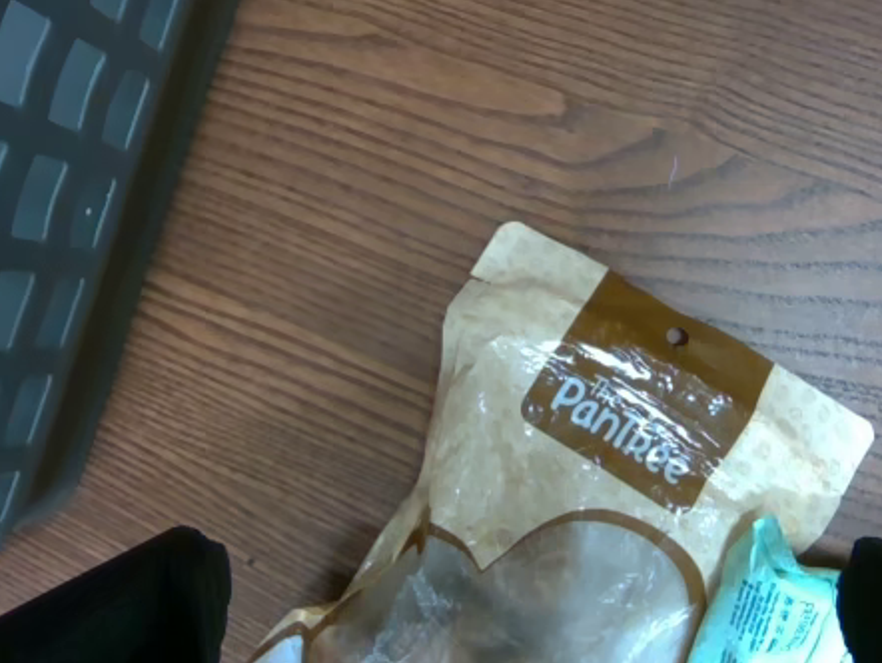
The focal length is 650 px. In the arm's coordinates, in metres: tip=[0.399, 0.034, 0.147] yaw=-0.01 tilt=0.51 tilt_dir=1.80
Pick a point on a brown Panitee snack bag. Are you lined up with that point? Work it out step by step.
Brown Panitee snack bag: pixel (625, 436)
Spot straight below the gripper: (572, 451)
Offset right in the image ~ 0.018 m
Offset up in the image ~ 0.005 m
Image right, in the arm's axes = (cos(yaw), sin(yaw)) = (cos(-0.01), sin(-0.01)) = (1.000, -0.010)
Image up, in the arm's axes = (-sin(yaw), cos(yaw)) = (0.010, 1.000)
Move = offset right * image right + offset up * image up = 0.018 * (1.000, -0.010) + 0.005 * (0.010, 1.000) = (0.018, 0.005) m
New position = tip + move = (0.399, 0.034) + (0.018, 0.005) = (0.417, 0.039) m
Distance to move = sqrt(0.018**2 + 0.005**2) = 0.019 m
Lined up (within 0.02 m)? 0.019 < 0.02, so yes
